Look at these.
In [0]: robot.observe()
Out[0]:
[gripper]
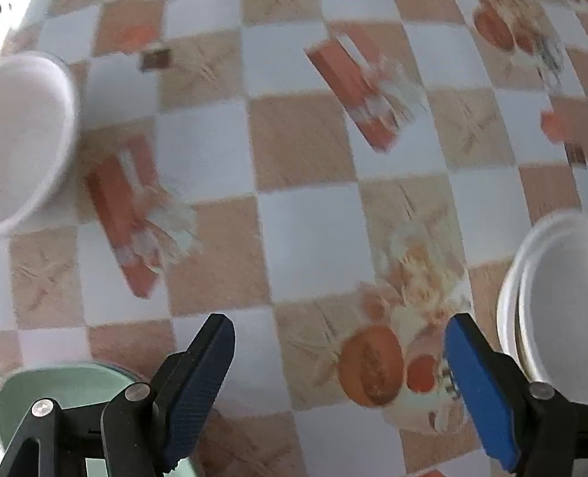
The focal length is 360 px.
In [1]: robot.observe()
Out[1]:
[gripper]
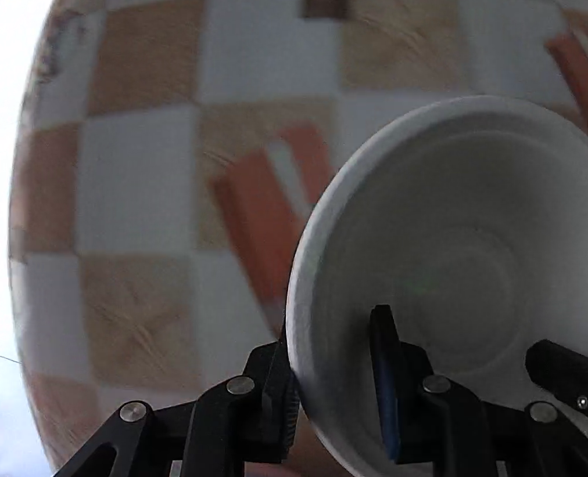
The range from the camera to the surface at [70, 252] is 0.18 m.
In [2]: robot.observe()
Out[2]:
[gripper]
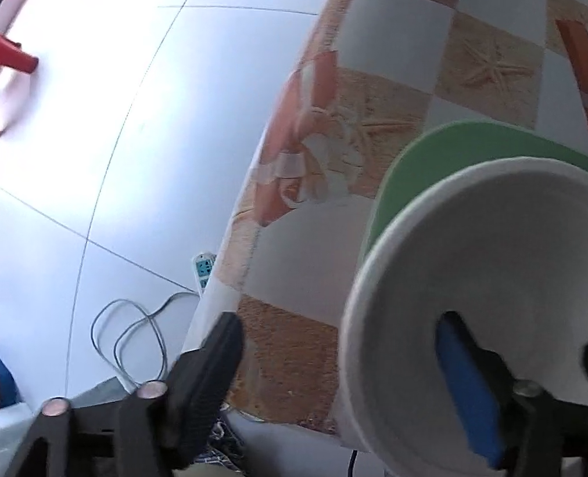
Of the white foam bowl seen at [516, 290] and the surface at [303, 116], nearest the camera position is the white foam bowl seen at [516, 290].
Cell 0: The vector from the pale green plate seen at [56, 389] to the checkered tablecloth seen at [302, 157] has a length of 0.23 m.
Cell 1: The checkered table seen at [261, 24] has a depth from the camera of 0.16 m.
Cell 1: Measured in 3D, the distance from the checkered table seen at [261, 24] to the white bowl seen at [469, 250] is 0.15 m.
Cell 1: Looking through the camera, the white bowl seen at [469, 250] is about 0.13 m away.
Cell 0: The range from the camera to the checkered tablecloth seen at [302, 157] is 0.22 m.
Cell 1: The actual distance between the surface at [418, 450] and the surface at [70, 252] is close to 0.20 m.
